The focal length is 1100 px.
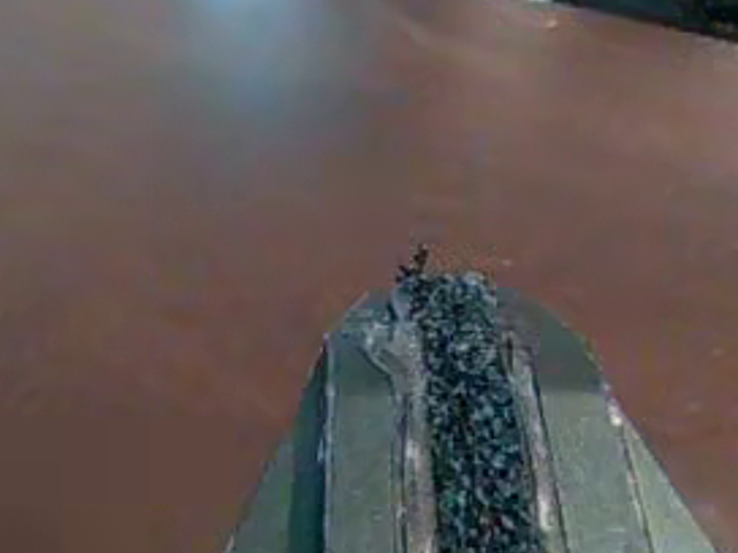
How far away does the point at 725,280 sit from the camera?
368mm

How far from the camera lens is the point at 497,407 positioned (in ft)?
0.270

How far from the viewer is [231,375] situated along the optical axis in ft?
1.009

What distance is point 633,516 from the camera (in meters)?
0.077

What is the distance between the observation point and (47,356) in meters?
0.308

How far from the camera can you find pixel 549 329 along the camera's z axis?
92mm

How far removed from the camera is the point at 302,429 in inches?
3.31

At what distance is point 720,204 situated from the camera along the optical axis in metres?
0.409
